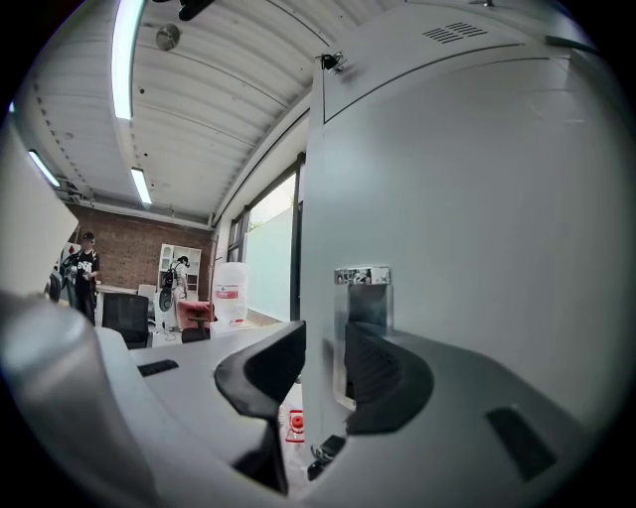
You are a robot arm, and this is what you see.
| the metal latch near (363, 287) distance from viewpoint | 4.2 inches |
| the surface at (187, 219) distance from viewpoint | 122.3 inches |
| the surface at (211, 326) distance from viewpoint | 36.6 inches |
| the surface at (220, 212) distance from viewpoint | 123.7 inches |
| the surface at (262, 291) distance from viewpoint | 74.7 inches |
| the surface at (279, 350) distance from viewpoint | 2.8 inches |
